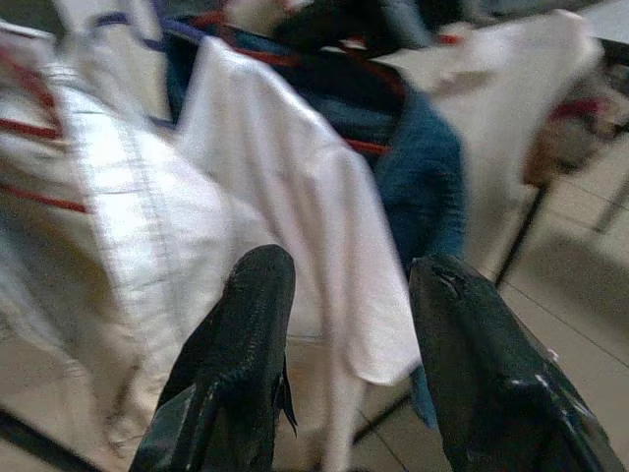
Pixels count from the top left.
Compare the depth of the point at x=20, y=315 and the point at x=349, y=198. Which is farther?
the point at x=20, y=315
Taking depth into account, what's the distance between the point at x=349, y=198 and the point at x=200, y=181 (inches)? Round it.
3 inches
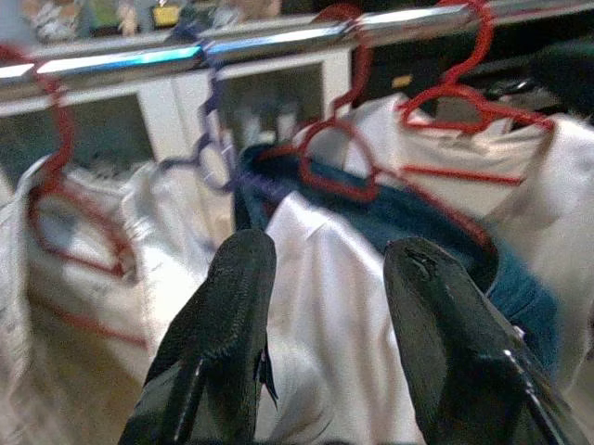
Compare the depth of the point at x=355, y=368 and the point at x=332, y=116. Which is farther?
the point at x=332, y=116
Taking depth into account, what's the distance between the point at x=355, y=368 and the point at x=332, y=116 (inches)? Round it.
9 inches
